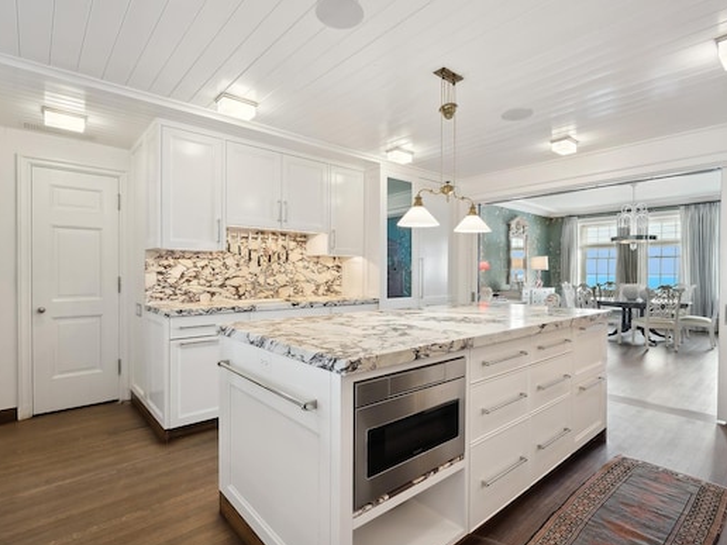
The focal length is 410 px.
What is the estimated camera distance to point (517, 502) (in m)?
2.11

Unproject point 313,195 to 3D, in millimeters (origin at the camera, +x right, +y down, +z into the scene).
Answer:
(-499, -777, 4137)

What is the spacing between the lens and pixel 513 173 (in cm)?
473

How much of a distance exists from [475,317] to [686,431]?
2122 mm

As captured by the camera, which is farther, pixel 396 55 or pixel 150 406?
pixel 150 406

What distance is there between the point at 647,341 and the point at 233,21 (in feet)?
23.0

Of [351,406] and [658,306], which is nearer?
[351,406]

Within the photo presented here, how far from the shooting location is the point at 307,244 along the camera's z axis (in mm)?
4486

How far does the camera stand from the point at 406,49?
89.8 inches

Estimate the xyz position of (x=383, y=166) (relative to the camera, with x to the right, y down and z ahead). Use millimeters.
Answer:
(227, -1149, 4464)

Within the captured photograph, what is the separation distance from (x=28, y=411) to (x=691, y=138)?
6022 millimetres

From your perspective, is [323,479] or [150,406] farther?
[150,406]

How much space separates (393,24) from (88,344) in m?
3.66

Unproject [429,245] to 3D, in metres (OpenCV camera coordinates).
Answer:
(0.79, -0.32, 4.86)

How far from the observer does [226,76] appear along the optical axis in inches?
103

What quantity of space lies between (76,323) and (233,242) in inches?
59.9

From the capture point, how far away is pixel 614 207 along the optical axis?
28.8ft

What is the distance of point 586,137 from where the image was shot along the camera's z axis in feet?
11.9

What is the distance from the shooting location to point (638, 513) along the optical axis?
202cm

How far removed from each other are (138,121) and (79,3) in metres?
1.36

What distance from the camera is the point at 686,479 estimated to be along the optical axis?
7.65 feet

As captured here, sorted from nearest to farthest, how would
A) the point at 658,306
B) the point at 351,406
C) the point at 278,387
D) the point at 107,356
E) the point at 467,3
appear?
the point at 351,406
the point at 278,387
the point at 467,3
the point at 107,356
the point at 658,306

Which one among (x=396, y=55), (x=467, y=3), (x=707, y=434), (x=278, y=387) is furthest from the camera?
(x=707, y=434)
